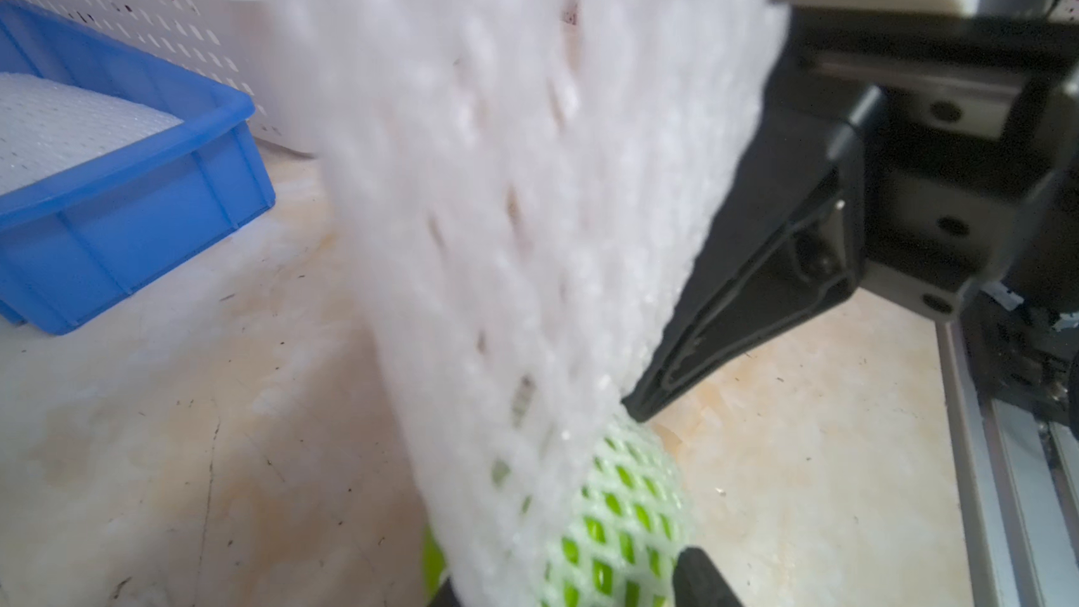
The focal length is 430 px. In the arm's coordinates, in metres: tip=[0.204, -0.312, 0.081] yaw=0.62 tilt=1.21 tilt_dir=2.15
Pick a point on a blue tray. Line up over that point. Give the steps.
Blue tray: pixel (82, 236)
Spot straight below the gripper: (581, 572)
Offset right in the image ≈ -0.213 m
Offset up in the image ≈ 0.127 m
Image right, in the arm's axes = (cos(yaw), sin(yaw)) = (cos(0.62), sin(0.62)) = (0.814, 0.581)
Image up, in the arm's axes = (-sin(yaw), cos(yaw)) = (-0.581, 0.814)
Move = offset right · image right + offset up · image up = -0.213 · (0.814, 0.581) + 0.127 · (-0.581, 0.814) = (-0.247, -0.020) m
Goal = tip + move = (0.204, -0.312) + (-0.247, -0.020) = (-0.043, -0.332) m
Distance to move = √((-0.247)² + (-0.020)²) = 0.248 m
Lined up to begin with (within 0.02 m)? 0.248 ≥ 0.02, so no
